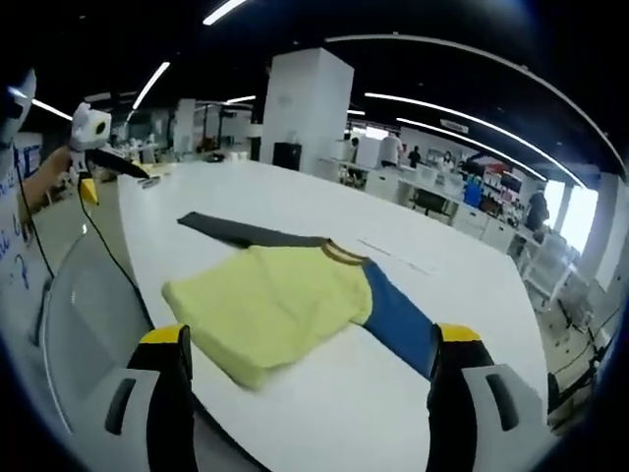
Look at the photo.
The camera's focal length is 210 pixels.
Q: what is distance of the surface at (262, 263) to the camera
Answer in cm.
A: About 45.2 cm.
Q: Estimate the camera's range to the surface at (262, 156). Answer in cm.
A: About 340.0 cm.
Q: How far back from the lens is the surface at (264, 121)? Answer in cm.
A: About 314.4 cm.
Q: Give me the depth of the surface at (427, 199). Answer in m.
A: About 2.900 m.
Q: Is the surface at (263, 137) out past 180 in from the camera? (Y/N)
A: N.
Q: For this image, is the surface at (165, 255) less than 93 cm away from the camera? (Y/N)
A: Y.
